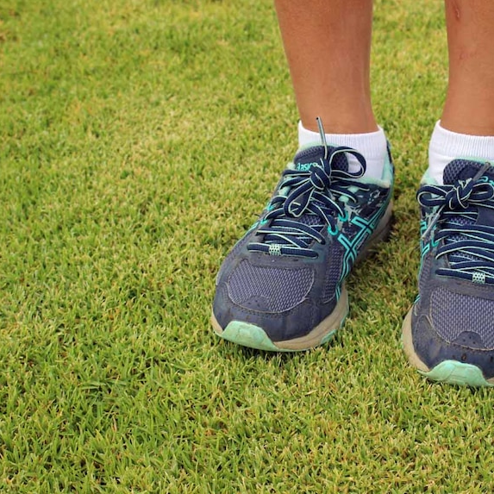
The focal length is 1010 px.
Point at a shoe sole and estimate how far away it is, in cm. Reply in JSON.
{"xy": [320, 330], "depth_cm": 76.2}
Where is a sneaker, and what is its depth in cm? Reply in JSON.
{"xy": [477, 277], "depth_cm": 73.3}
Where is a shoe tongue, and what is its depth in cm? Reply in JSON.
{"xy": [480, 212], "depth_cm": 76.0}
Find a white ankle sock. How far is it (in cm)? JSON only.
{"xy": [473, 150], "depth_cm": 76.3}
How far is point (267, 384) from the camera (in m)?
0.737
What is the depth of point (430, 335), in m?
0.724
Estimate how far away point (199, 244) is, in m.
0.876
